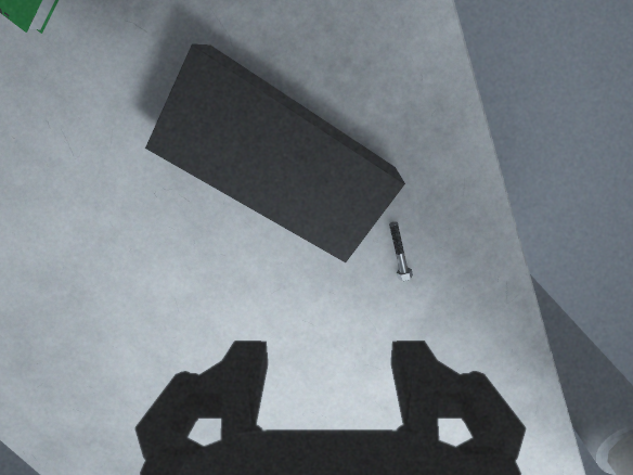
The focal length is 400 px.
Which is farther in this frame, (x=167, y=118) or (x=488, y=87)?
(x=488, y=87)

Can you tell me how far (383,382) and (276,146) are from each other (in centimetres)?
28.7

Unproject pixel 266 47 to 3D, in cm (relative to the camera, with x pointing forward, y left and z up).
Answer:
(29.9, 3.7, 14.1)

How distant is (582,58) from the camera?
3.626ft

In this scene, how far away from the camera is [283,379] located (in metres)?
0.435

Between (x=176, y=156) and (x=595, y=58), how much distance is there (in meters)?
1.280

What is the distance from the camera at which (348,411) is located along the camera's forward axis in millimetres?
454

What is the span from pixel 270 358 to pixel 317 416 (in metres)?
0.099

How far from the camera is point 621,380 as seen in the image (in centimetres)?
49.0

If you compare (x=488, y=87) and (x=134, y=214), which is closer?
(x=134, y=214)

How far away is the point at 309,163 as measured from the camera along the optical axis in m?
0.286

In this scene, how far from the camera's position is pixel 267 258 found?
1.225 ft

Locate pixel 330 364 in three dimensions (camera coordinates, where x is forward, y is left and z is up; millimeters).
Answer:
(426, -15, -136)

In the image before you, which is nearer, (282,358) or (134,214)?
(134,214)

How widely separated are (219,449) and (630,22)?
57.17 inches

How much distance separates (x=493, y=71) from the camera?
1.124m

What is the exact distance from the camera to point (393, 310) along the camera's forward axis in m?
0.395
